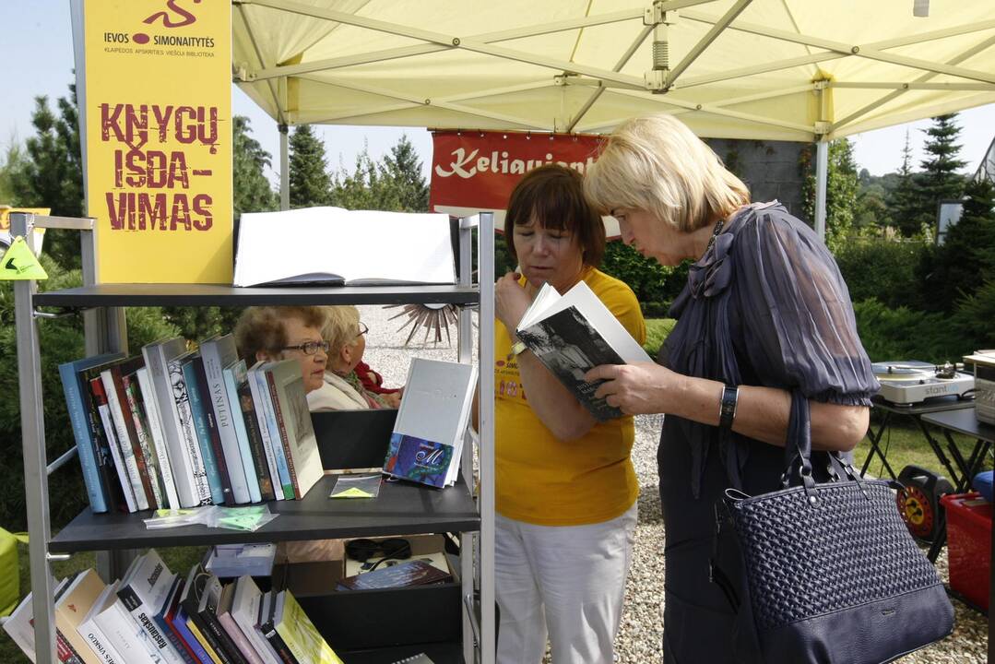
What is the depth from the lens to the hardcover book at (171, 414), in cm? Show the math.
Edges: (163, 340), (196, 505)
True span across the line of sight ~ 31.3 cm
Span in the image = sqrt((196 - 163)**2 + (505 - 340)**2) = 168 px
Focal length ~ 740 px
Depth = focal length * true span / span in the image = 740 * 31.3 / 168 = 137.9 cm
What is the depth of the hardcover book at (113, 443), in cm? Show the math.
Edges: (93, 377), (135, 512)
True span across the line of sight ~ 25.6 cm
Span in the image = sqrt((135 - 93)**2 + (512 - 377)**2) = 141 px
Depth = focal length * true span / span in the image = 740 * 25.6 / 141 = 134.4 cm
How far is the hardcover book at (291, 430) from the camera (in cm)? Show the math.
Edges: (275, 362), (305, 496)
True span across the line of sight ~ 27.9 cm
Span in the image = sqrt((305 - 275)**2 + (496 - 362)**2) = 137 px
Depth = focal length * true span / span in the image = 740 * 27.9 / 137 = 150.7 cm
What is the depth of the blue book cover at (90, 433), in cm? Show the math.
Edges: (99, 355), (95, 513)
True span across the line of sight ~ 28.5 cm
Span in the image = sqrt((99 - 95)**2 + (513 - 355)**2) = 158 px
Depth = focal length * true span / span in the image = 740 * 28.5 / 158 = 133.5 cm
